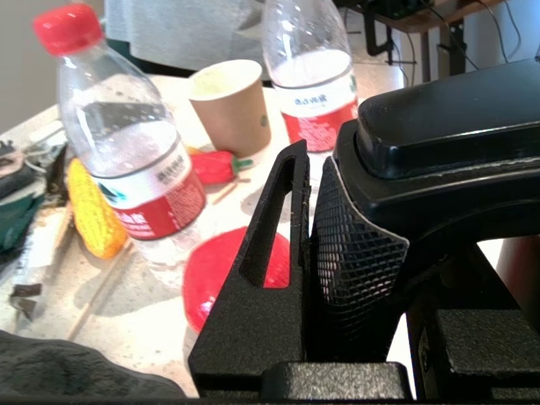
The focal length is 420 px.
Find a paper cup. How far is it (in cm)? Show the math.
Location: (229, 107)
Opposite edges: (222, 62), (235, 155)
Apparent size = sqrt((235 - 222)^2 + (155 - 62)^2) = 94 px
True size ≈ 9.8 cm
Depth = focal length * true size / apparent size = 420 * 9.8 / 94 = 43.8 cm
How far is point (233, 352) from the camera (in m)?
0.07
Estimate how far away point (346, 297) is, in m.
0.08
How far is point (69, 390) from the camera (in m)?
0.27
